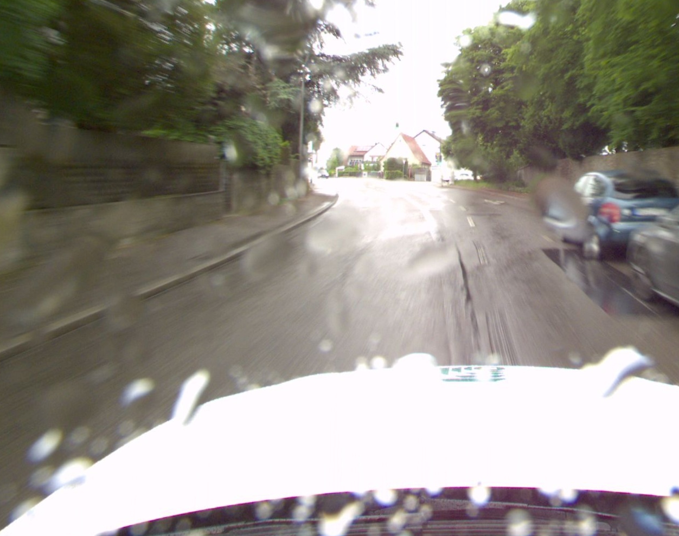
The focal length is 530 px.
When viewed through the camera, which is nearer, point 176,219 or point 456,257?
point 456,257

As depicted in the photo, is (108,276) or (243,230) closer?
(108,276)

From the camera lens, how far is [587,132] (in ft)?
75.8

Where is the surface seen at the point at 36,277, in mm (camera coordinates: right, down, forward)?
(-3905, 30, 8245)

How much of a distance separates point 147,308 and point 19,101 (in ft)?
12.6

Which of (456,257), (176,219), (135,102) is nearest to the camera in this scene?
(456,257)

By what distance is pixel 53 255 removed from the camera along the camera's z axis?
913cm

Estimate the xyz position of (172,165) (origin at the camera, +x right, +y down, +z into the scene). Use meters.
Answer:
(-3.62, -2.33, 12.69)

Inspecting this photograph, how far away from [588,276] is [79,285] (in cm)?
729

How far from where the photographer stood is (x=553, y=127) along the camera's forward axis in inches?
1191

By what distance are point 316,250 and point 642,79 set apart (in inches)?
338

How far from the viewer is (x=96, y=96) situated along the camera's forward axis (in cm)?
997

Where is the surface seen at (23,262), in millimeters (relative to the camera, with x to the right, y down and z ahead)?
(-4224, -179, 8545)

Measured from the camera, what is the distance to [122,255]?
32.7 feet

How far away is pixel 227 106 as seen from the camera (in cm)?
1713

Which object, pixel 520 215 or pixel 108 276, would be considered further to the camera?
pixel 520 215

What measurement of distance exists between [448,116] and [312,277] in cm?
3312

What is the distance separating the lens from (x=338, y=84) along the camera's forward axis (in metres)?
29.5

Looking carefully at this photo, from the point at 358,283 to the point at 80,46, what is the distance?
6790 millimetres

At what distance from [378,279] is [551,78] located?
1868 centimetres

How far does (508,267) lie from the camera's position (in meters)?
8.04

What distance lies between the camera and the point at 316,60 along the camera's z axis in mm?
27646

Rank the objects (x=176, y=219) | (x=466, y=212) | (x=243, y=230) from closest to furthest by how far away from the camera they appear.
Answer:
(x=176, y=219)
(x=243, y=230)
(x=466, y=212)
